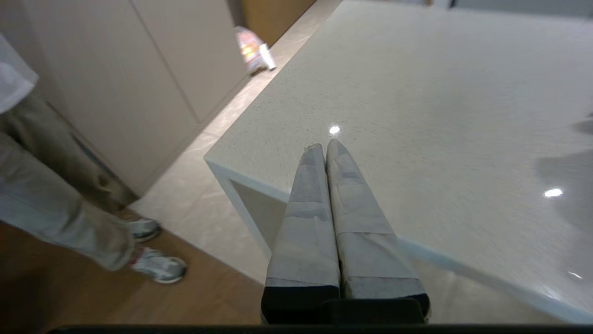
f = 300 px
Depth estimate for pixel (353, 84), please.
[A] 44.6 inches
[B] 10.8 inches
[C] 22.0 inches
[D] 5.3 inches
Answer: [C]
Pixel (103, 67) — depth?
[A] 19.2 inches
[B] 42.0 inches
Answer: [B]
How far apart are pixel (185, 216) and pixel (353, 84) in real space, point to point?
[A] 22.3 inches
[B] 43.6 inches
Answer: [B]
